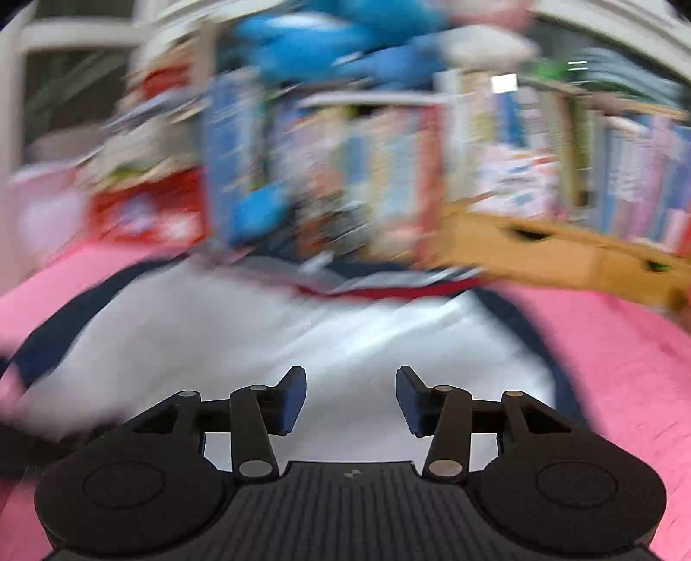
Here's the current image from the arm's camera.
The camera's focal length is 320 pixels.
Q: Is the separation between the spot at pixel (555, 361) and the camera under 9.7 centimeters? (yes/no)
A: No
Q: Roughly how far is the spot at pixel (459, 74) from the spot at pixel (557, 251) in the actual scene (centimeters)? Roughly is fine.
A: ~29 centimeters
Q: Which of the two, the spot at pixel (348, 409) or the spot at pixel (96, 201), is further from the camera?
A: The spot at pixel (96, 201)
